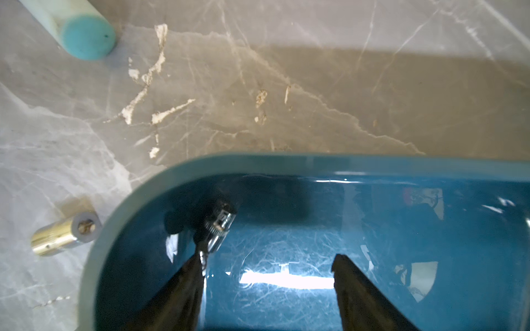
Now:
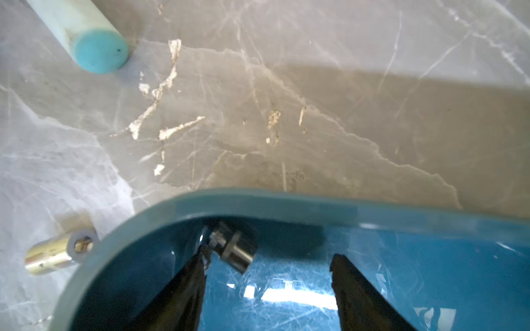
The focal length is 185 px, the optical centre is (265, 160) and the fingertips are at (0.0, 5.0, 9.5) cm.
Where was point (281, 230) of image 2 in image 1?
[272, 201]
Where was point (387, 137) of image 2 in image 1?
[365, 111]
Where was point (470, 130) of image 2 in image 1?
[439, 101]
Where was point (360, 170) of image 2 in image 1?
[342, 143]
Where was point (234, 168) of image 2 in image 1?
[226, 147]
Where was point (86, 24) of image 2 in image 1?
[73, 10]
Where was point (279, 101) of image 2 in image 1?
[265, 81]
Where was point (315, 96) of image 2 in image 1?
[298, 75]
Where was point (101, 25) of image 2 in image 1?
[87, 11]
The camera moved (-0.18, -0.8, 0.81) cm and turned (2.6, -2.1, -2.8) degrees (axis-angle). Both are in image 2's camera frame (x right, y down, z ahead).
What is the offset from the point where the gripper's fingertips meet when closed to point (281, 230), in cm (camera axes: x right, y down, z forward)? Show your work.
Match in image 1: (272, 201)
Lens distortion: small, but non-square pixels can throw off triangulation
Estimated depth ≈ 10.5 cm
Right of the camera ≈ 0.9 cm
Down from the camera ≈ 3.7 cm
From the fingertips = (right, down, depth) − fingertips = (0.9, 3.7, 10.5) − (0.0, 5.0, 9.5) = (0.9, -1.3, 1.0) cm
Is that point where the fingertips would close? maybe
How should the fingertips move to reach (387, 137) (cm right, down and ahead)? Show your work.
Match in image 1: (365, 111)
Lens distortion: small, but non-square pixels can throw off triangulation
Estimated depth ≈ 10.5 cm
Right of the camera = (x − centre x) × depth / focal length = (387 − 265) × 10.5 / 185 = 6.9 cm
Down from the camera = (y − centre y) × depth / focal length = (137 − 160) × 10.5 / 185 = -1.3 cm
From the fingertips = (right, down, depth) − fingertips = (6.9, -1.3, 10.5) − (0.0, 5.0, 9.5) = (6.9, -6.3, 1.0) cm
Is that point where the fingertips would close? no
